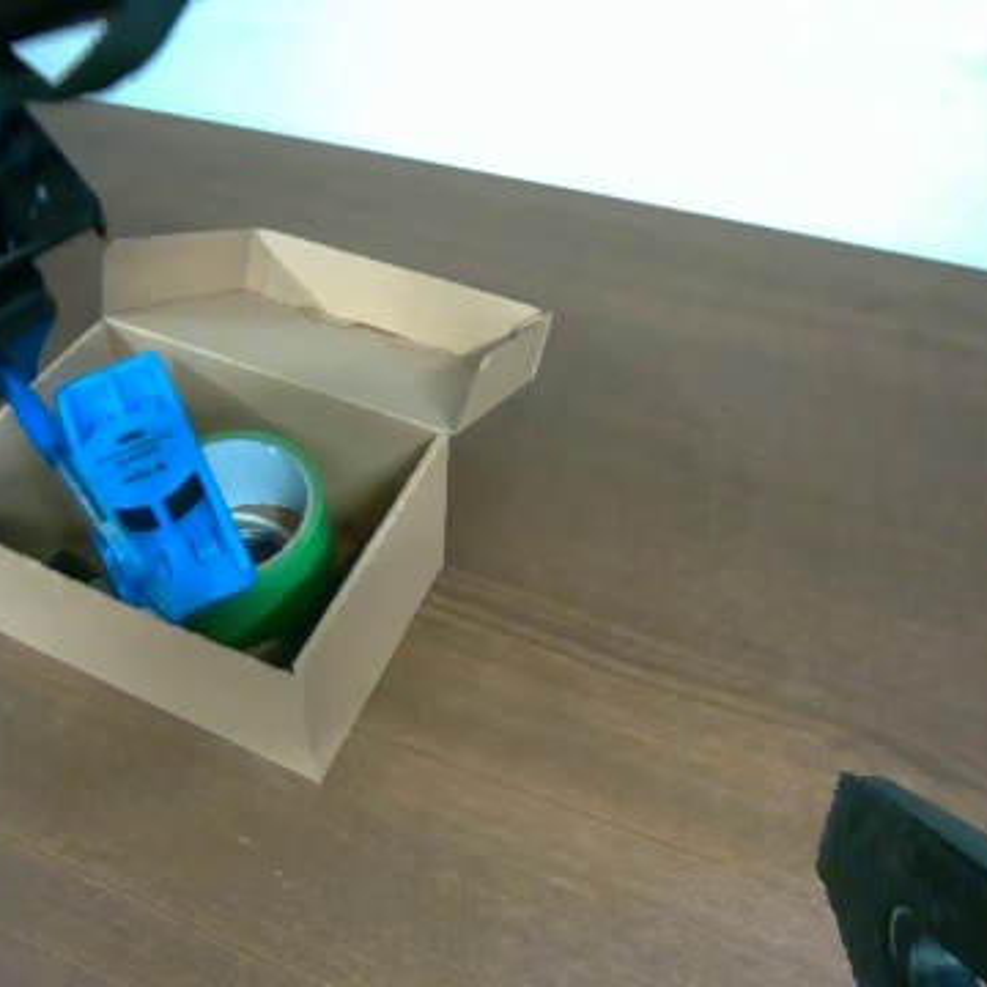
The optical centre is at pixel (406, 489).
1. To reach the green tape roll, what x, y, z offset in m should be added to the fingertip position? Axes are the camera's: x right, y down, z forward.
[-0.068, -0.045, 0.338]
